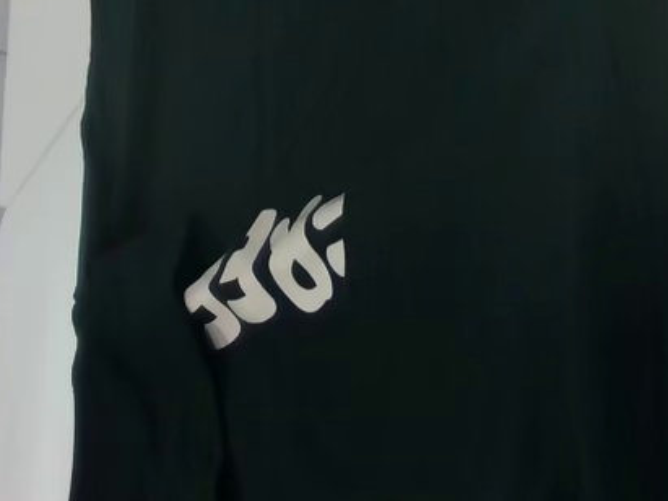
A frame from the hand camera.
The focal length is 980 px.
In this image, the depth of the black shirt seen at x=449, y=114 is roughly 12.5 in.
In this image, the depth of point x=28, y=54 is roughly 35.1 in.
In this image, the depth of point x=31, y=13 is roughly 35.5 in.
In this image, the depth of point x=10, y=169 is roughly 34.9 in.
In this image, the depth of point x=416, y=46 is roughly 13.4 in.
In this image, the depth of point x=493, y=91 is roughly 11.8 in.
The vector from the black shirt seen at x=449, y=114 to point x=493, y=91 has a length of 0.8 in.
